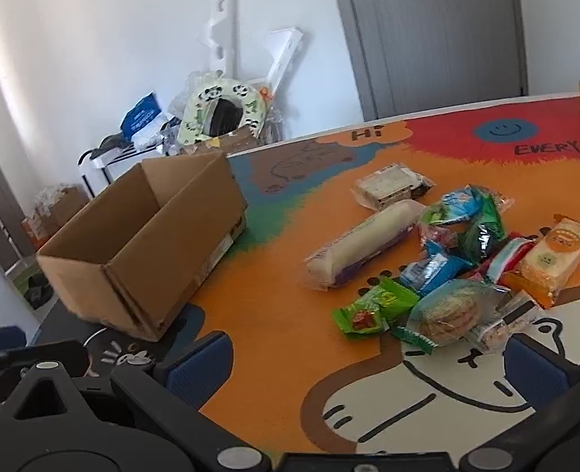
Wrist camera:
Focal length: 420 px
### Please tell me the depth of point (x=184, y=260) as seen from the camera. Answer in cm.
42.3 cm

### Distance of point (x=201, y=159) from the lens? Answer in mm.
502 mm

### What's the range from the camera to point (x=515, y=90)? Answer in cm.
188.5 cm

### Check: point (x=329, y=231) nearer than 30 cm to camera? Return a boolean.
False

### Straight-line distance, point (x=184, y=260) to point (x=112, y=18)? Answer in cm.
213.5 cm

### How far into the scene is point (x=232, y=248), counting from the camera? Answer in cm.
50.6 cm

